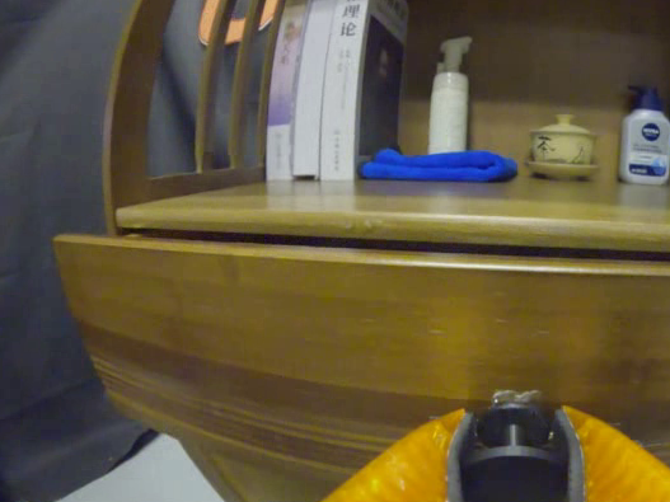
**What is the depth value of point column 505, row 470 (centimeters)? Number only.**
10

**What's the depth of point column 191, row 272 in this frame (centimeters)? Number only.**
20

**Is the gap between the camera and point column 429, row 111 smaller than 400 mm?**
no

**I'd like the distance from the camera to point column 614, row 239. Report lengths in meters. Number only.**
0.14

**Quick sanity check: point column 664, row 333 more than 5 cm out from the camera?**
yes

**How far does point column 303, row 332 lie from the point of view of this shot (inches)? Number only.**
7

